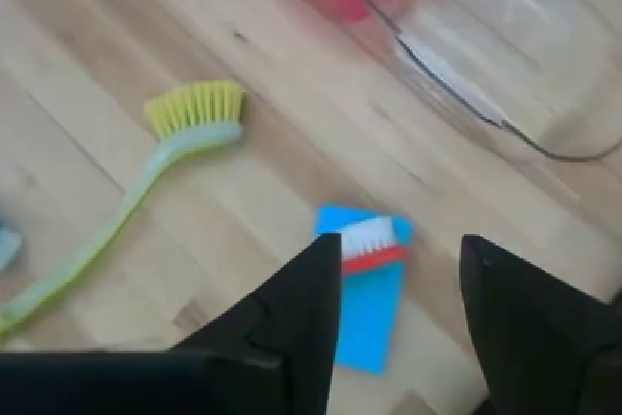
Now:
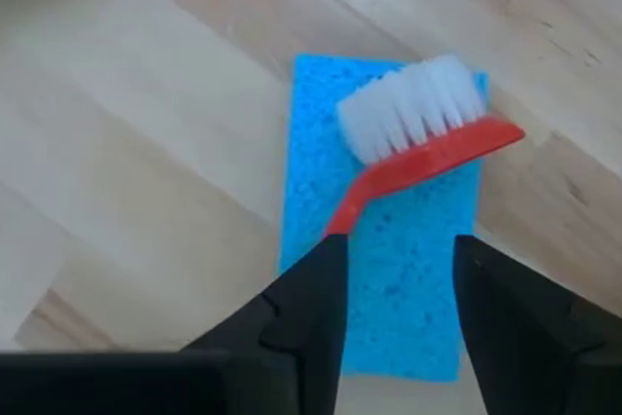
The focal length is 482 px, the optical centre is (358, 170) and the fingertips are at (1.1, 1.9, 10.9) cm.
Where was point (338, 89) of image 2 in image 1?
[343, 225]
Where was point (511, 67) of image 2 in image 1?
[431, 219]
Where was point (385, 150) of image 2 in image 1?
[352, 254]
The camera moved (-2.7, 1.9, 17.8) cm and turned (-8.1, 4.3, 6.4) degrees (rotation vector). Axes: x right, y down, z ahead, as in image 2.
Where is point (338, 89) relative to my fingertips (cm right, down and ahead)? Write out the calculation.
Same point in image 1: (343, 225)
Lens distortion: small
Without the rotation = (343, 225) rotated by (8.1, -4.3, -6.4) degrees = (309, 160)
Disparity in y = 160 - 89 = 71 px
Pixels from centre = 160 - 170 = -10 px
Depth = (focal length * move down - pixels from centre * move ahead) / disparity = (482 * 1.9 - (-10) * 17.8) / 71 = (915.8 - (-178)) / 71 = 1093.8 / 71 = 15.4 cm
Right of the camera = (x - centre x) * depth / focal length = (338 - 358) * 15.4 / 482 = -0.6 cm
Down from the camera = (y - centre y) * depth / focal length = (89 - 170) * 15.4 / 482 = -2.6 cm
Offset = (right, down, depth) - fingertips = (-0.6, -2.6, 15.4) - (1.1, 1.9, 10.9) = (-1.7, -4.5, 4.5) cm
Would the fingertips close on that exact spot? no
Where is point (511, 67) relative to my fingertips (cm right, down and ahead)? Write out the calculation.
Same point in image 1: (431, 219)
Lens distortion: small
Without the rotation = (431, 219) rotated by (8.1, -4.3, -6.4) degrees = (395, 144)
Disparity in x = 395 - 511 = -116 px
Pixels from centre = 395 - 358 = 37 px
Depth = (focal length * move right - pixels from centre * move ahead) / disparity = (482 * (-2.7) - 37 * 17.8) / (-116) = (-1301.4 - 658.6) / (-116) = -1960 / (-116) = 16.9 cm
Right of the camera = (x - centre x) * depth / focal length = (511 - 358) * 16.9 / 482 = 5.4 cm
Down from the camera = (y - centre y) * depth / focal length = (67 - 170) * 16.9 / 482 = -3.6 cm
Offset = (right, down, depth) - fingertips = (5.4, -3.6, 16.9) - (1.1, 1.9, 10.9) = (4.3, -5.5, 6.0) cm
Would the fingertips close on that exact spot? no
